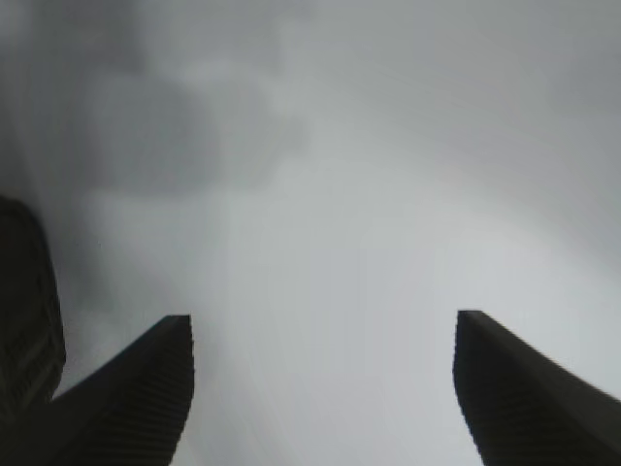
(1) Which has the larger depth value, pixel (293, 451) or pixel (542, 24)?
Solution: pixel (293, 451)
(2) What's the distance to pixel (468, 452) from the camera position (cm)?
Solution: around 31.4 cm
(3) Give me the depth of pixel (557, 183). Measure in cm.
Solution: around 28.4 cm
